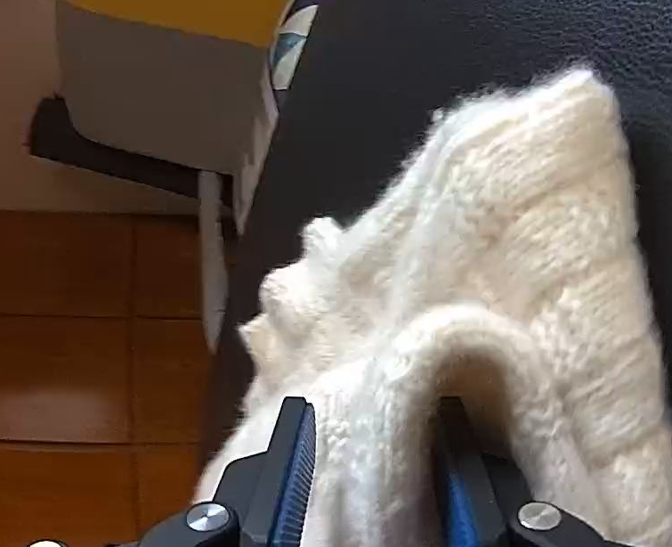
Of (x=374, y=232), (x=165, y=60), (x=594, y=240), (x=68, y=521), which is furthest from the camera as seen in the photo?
(x=68, y=521)

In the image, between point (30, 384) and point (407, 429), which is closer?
point (407, 429)

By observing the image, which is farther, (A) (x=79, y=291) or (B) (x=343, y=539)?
(A) (x=79, y=291)

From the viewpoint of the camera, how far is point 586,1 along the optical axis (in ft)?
0.381

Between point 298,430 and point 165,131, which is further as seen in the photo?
point 165,131

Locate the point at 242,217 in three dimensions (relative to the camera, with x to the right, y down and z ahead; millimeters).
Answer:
(-171, -101, 989)

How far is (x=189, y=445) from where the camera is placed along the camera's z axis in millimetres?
1398

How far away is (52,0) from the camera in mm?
1042

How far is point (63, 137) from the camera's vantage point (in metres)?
1.222

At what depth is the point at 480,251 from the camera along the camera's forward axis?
11.5 centimetres

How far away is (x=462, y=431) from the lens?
100 mm

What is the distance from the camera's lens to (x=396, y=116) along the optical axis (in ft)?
0.739

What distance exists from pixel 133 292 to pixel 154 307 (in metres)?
0.080

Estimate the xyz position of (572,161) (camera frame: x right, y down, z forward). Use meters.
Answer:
(0.048, -0.023, 0.103)

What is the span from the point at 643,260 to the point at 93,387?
1.510 metres

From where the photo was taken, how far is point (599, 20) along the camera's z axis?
112 millimetres

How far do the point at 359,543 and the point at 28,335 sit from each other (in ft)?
5.145

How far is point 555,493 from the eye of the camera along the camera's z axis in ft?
0.307

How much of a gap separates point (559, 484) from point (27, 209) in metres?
1.847

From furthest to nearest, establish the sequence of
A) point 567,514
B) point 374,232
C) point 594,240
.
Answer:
point 374,232, point 594,240, point 567,514

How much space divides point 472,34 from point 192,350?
4.898 feet

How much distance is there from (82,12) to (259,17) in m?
0.354

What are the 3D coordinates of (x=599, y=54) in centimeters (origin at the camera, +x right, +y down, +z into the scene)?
(6.3, -5.3, 11.4)
